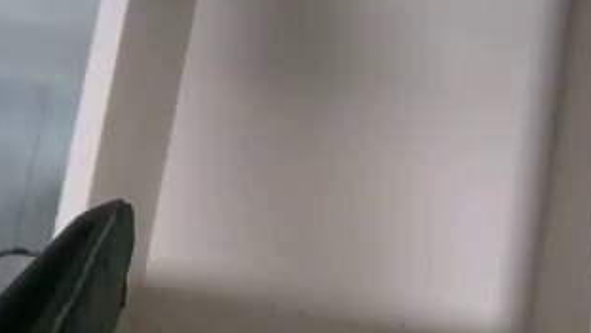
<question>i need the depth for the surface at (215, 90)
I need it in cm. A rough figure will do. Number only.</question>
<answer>54</answer>
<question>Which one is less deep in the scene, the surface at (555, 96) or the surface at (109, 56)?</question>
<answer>surface at (109, 56)</answer>
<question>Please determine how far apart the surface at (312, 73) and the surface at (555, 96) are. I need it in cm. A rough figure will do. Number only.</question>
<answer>20</answer>
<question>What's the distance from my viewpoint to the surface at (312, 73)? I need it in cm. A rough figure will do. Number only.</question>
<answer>54</answer>
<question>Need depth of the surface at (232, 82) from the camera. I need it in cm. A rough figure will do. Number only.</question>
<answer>54</answer>
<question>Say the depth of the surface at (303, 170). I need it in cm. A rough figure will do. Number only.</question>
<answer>53</answer>
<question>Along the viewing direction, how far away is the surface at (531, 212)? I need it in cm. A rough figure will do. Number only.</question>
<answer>50</answer>
